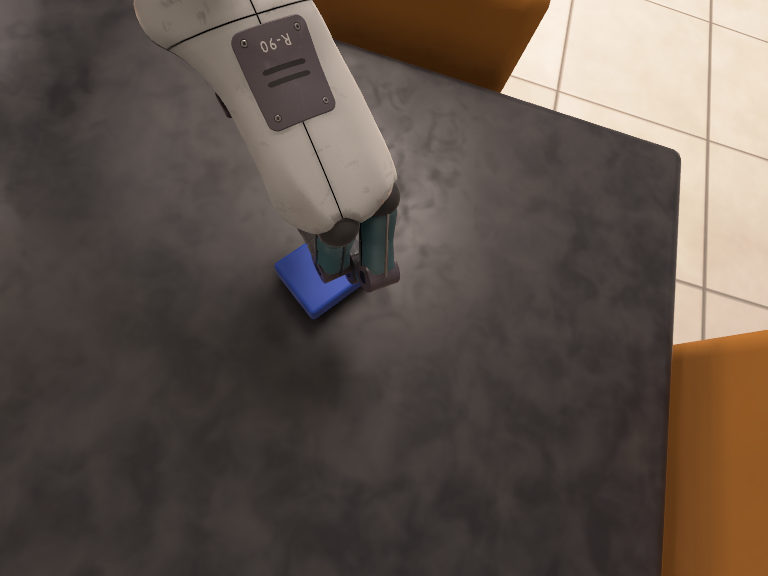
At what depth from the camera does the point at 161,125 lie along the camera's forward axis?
41.6 centimetres

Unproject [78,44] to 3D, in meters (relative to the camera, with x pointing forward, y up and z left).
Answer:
(0.428, 0.256, 0.322)

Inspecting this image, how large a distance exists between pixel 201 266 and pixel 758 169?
198.0 centimetres

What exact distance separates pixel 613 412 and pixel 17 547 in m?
0.518

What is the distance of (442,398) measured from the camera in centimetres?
38.1

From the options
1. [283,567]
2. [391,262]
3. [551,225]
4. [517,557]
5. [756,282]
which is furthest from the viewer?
[756,282]

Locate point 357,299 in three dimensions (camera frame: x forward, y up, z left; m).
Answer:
(0.395, -0.011, 0.026)

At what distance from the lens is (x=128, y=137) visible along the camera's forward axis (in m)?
0.408

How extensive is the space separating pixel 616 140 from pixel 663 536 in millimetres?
426

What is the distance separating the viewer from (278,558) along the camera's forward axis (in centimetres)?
32.9

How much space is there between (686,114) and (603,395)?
1.654 metres

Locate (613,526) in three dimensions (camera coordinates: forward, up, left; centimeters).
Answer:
(37.1, -21.8, -21.0)

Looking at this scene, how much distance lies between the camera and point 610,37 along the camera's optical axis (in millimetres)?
1593

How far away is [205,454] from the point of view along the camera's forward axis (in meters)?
0.342

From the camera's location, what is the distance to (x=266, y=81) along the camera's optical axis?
175mm

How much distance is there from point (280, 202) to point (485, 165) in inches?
12.54

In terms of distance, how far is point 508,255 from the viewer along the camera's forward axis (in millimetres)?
430

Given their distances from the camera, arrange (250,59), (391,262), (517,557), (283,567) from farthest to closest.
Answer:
(517,557) > (283,567) > (391,262) > (250,59)

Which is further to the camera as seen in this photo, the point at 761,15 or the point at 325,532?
the point at 761,15

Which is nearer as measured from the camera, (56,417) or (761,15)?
(56,417)

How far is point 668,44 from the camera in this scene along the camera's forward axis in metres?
1.626

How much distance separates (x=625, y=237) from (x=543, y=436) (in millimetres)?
241

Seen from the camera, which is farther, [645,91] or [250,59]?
[645,91]
